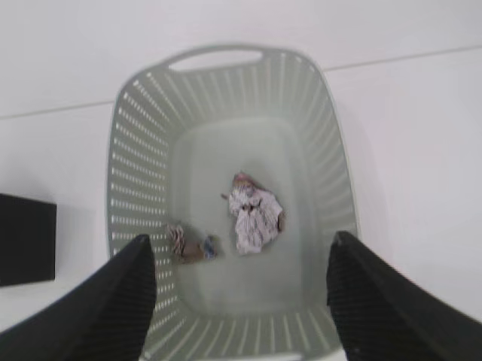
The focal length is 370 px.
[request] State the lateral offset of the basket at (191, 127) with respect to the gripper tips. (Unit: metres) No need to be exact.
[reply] 0.04 m left.
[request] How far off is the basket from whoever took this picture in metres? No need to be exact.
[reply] 0.34 m.
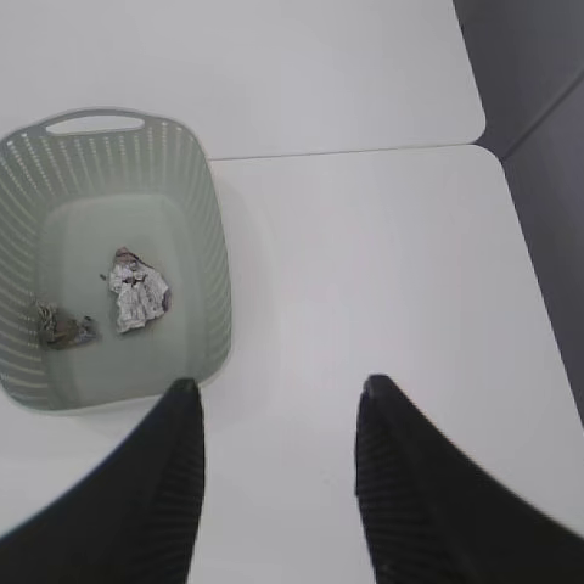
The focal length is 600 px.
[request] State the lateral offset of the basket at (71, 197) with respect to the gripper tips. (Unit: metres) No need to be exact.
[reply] 0.17 m left.
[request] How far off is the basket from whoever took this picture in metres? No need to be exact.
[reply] 0.50 m.
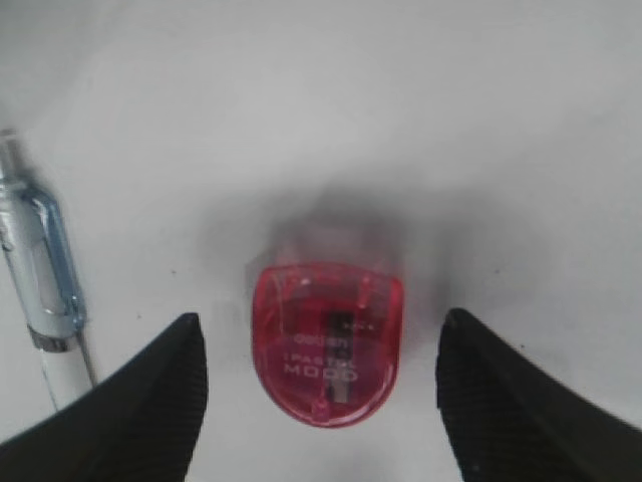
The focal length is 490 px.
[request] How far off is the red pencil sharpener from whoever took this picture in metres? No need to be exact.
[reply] 0.12 m.
